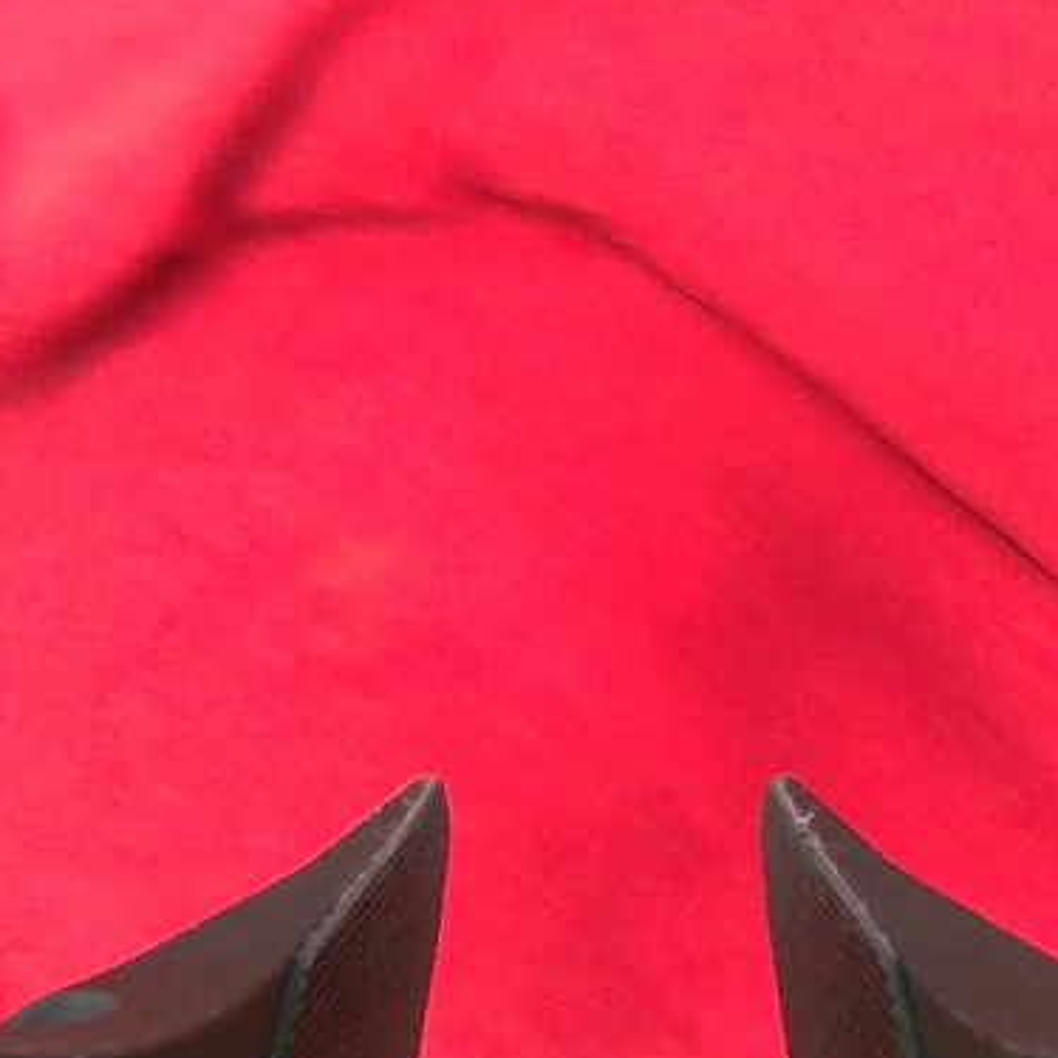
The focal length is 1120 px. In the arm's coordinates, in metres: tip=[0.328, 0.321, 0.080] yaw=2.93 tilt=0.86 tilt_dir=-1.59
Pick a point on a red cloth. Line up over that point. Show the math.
Red cloth: pixel (946, 394)
Spot straight below the gripper: (679, 752)
Error right in the image ≈ 0.047 m
Error up in the image ≈ 0.063 m
Image right, in the arm's axes = (cos(yaw), sin(yaw)) = (cos(2.93), sin(2.93)) = (-0.978, 0.210)
Image up, in the arm's axes = (-sin(yaw), cos(yaw)) = (-0.210, -0.978)
Move = error right × image right + error up × image up = 0.047 × (-0.978, 0.210) + 0.063 × (-0.210, -0.978) = (-0.059, -0.052) m
Goal = tip + move = (0.328, 0.321) + (-0.059, -0.052) = (0.269, 0.269) m
Length of the move = √((-0.059)² + (-0.052)²) = 0.079 m
Lined up before moving (within 0.02 m)? 0.079 ≥ 0.02, so no
